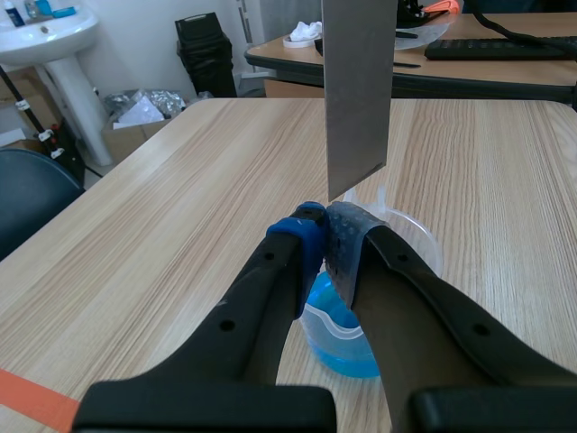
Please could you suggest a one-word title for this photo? Gripper
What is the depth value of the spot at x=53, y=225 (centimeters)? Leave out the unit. 42.9
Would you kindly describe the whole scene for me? A dark gripper with blue and grey fingertips reaches over a light wood-grain table, with a flat grey piece extending upward beyond the fingertips. Behind the fingers is a clear container with something blue in it, and a strip of orange-red tape lies on the table at the lower left. In the background are a white pedestal sink, some boxes and bags, and another table with a black keyboard.
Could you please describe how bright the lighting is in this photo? Fairly bright, indoor lighting
